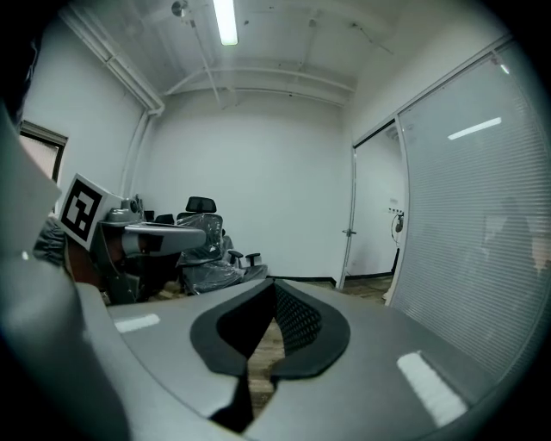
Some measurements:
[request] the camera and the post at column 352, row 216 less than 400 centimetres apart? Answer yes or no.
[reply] Yes.
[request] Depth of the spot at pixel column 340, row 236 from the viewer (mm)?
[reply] The spot at pixel column 340, row 236 has a depth from the camera of 1945 millimetres.
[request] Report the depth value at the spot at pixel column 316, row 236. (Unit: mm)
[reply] From the viewpoint of this photo, the spot at pixel column 316, row 236 is 1929 millimetres away.
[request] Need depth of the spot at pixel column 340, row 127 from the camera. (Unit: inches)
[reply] Along the camera's viewing axis, the spot at pixel column 340, row 127 is 76.4 inches out.
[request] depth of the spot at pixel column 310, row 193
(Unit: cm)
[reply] In camera coordinates, the spot at pixel column 310, row 193 has a depth of 191.6 centimetres.
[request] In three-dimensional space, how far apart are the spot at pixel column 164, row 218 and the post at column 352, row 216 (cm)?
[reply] The distance from the spot at pixel column 164, row 218 to the post at column 352, row 216 is 278.4 centimetres.
